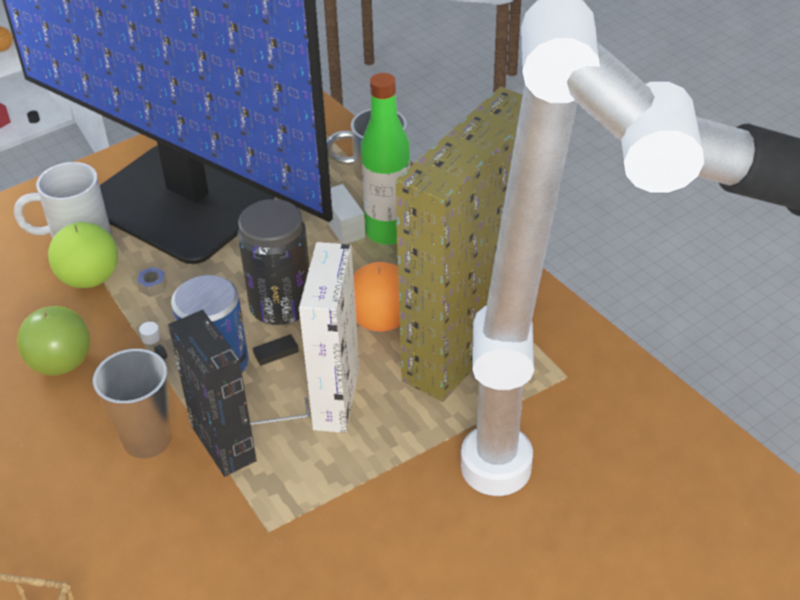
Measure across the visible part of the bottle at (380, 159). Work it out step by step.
Real size ≈ 5.8 cm
Endpoints: (361, 159), (409, 159)
Apparent size = 409 − 361 = 48 px
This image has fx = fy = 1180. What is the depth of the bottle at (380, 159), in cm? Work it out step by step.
Depth = focal length × real size ÷ apparent size = 1180 × 5.8 ÷ 48 = 142.6 cm
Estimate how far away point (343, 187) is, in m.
1.54
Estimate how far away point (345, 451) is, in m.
1.28
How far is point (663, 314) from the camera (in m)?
2.44
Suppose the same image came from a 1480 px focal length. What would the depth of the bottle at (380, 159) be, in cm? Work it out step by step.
Depth = focal length × real size ÷ apparent size = 1480 × 5.8 ÷ 48 = 178.8 cm
